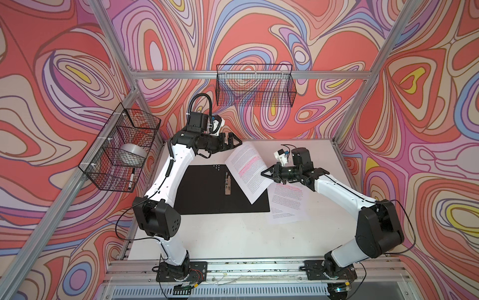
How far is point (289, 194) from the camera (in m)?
0.98
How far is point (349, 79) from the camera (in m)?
0.97
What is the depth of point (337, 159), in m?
1.15
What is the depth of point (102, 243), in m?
0.73
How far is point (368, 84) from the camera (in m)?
0.95
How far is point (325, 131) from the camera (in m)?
1.26
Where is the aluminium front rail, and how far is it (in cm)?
(389, 270), 77.0 cm
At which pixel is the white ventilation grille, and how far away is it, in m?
(315, 291), 0.710 m
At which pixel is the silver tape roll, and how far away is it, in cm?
(133, 155), 71.4 cm
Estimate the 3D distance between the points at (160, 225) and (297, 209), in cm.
67.5
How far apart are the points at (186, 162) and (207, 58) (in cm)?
60.5
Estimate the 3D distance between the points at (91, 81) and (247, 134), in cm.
84.5
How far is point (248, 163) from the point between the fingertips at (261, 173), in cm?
9.4
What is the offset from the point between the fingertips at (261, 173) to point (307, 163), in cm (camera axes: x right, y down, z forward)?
15.5, -5.0, -14.8
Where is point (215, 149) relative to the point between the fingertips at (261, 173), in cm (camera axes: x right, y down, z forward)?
-19.5, -10.4, -11.7
